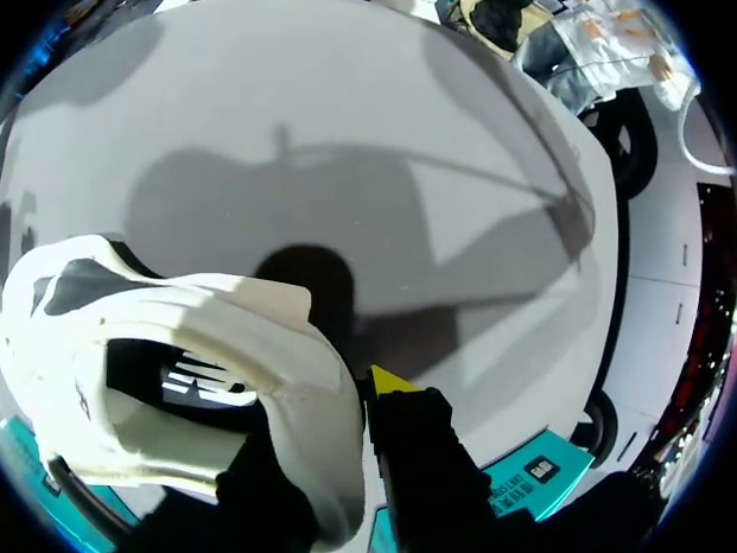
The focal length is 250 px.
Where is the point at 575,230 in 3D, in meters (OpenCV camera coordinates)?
(0.316, -0.069, 0.283)

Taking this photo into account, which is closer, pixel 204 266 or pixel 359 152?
pixel 204 266

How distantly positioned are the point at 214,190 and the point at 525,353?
35.9cm

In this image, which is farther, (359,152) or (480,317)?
(480,317)

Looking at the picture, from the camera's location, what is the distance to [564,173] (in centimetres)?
26.7

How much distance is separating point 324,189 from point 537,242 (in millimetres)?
244

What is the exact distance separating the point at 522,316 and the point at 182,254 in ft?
1.09

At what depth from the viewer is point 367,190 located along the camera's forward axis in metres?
0.18

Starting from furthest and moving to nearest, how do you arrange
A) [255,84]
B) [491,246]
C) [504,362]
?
[504,362] → [491,246] → [255,84]

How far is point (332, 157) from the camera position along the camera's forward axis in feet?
0.55

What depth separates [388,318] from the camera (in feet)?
0.63

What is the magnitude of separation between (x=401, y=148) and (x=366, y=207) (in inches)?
2.35

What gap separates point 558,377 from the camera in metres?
0.31

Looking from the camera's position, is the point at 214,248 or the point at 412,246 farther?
the point at 412,246

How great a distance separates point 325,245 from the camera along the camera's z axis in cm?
17.2

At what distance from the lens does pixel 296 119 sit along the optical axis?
155 millimetres

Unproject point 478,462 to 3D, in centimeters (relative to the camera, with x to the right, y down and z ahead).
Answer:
(16.3, 27.1, 26.6)

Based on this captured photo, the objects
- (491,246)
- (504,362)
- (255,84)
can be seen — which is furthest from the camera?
(504,362)

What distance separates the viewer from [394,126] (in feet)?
0.59

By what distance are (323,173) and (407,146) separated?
7.4 cm

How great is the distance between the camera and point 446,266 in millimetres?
205

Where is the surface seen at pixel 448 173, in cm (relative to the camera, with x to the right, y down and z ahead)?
(7.0, -8.9, 19.8)

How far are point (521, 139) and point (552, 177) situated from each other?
7.6 centimetres
